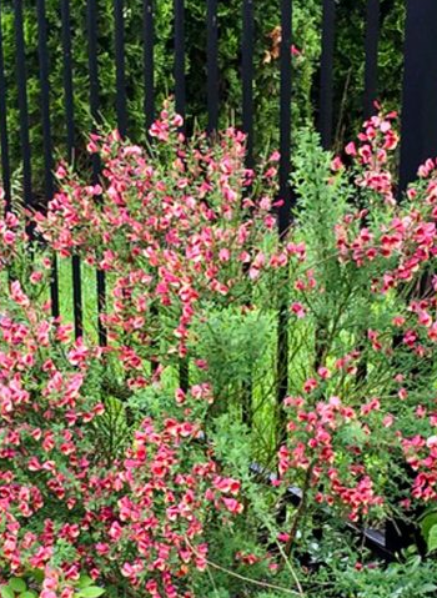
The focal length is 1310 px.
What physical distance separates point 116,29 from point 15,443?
1.51 meters

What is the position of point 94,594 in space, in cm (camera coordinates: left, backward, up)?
(22, -227, -52)

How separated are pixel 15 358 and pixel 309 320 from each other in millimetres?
578

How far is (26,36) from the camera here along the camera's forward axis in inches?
240

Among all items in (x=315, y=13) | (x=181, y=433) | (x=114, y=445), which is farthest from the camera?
(x=315, y=13)

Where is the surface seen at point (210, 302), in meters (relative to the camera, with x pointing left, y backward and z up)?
(0.01, -2.37, -0.01)

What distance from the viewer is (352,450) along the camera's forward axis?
7.64 feet

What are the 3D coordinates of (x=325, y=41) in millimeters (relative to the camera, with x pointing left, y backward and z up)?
(-233, -2906, 562)

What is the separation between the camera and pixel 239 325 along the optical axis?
229 cm

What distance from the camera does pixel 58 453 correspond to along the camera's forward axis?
245 cm

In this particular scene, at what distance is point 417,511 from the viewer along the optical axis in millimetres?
2895

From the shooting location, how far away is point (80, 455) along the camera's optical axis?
8.20 feet

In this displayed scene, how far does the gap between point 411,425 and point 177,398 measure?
43 cm

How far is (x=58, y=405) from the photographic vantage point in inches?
94.4

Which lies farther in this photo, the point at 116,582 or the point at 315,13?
the point at 315,13

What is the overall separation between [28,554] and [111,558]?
186 millimetres

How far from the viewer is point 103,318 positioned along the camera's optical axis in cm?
264

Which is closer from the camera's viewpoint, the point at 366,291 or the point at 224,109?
the point at 366,291

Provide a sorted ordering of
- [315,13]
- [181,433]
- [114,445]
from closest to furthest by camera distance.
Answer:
[181,433], [114,445], [315,13]

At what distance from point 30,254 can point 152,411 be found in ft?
3.15

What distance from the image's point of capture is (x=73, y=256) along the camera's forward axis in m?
2.92

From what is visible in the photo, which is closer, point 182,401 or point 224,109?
point 182,401

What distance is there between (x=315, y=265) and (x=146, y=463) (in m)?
0.51
